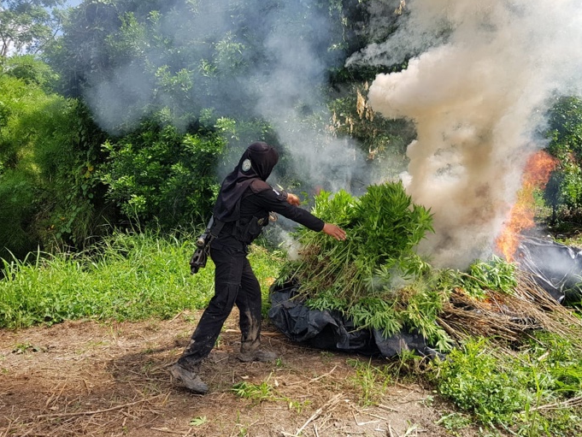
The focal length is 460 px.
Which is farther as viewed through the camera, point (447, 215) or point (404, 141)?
point (404, 141)

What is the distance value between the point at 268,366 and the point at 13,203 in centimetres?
813

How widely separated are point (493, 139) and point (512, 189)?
68cm

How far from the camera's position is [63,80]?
8618mm

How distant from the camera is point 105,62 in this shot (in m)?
8.25

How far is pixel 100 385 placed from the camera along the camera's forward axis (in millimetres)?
3783

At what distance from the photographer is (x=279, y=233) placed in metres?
7.67

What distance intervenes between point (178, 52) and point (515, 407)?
6850 millimetres

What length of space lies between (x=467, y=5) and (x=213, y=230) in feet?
10.9

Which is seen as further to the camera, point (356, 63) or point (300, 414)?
point (356, 63)

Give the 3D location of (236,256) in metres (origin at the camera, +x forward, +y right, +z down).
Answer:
(3.83, -0.45, 0.32)

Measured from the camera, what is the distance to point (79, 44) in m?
8.43

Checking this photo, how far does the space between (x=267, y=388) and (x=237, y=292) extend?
31.8 inches

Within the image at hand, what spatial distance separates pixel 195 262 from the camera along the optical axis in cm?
391

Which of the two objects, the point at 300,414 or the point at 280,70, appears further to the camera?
the point at 280,70

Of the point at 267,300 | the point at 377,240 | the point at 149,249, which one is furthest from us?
the point at 149,249

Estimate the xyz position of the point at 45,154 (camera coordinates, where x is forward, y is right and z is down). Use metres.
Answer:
(9.92, -5.22, -1.36)

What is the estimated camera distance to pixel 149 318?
5407 millimetres

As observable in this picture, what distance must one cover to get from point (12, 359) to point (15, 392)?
2.89 feet

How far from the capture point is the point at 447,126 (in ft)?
15.4

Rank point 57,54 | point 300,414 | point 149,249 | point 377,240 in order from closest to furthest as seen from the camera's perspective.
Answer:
point 300,414
point 377,240
point 149,249
point 57,54

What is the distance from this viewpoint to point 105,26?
8.34 meters

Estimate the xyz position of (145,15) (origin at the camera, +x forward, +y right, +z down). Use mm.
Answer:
(8349, -2599, -3626)
